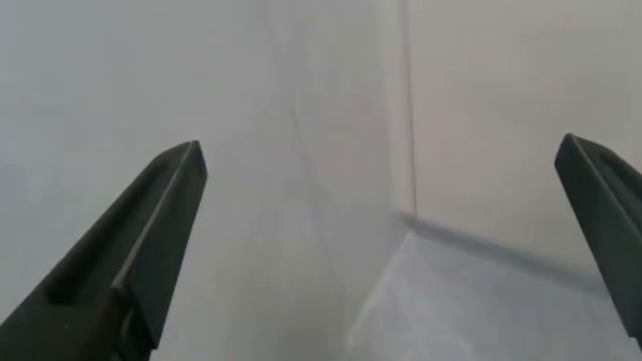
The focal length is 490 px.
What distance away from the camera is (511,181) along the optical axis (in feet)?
2.19

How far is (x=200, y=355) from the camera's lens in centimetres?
49.5

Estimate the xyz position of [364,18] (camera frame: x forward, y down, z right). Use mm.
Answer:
(574, -193, 52)

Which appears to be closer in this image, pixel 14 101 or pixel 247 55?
pixel 14 101

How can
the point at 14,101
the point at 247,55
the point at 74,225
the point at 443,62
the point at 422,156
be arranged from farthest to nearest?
the point at 422,156
the point at 443,62
the point at 247,55
the point at 74,225
the point at 14,101

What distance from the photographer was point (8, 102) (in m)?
0.30

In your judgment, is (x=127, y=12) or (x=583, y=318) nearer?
(x=127, y=12)

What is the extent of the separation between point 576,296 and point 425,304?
10.11 inches

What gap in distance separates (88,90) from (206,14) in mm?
118

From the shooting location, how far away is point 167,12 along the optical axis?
0.37 metres

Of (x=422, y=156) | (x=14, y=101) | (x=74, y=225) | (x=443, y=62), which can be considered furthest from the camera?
(x=422, y=156)

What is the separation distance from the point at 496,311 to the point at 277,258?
445 mm

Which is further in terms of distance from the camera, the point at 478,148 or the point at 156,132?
the point at 478,148

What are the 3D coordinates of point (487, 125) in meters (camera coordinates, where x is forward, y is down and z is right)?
(0.627, -0.073, 0.219)

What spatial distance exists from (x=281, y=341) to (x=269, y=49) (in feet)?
1.19

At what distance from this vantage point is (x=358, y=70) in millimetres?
597

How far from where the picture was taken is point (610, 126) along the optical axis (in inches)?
21.37

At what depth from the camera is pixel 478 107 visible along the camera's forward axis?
0.62m

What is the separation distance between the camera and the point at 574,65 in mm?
519

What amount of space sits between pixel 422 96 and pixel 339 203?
18.3cm

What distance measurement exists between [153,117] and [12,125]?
9.8 centimetres

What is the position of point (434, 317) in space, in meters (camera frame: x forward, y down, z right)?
(0.815, 0.231, 0.192)

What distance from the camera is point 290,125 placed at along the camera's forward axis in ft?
1.71
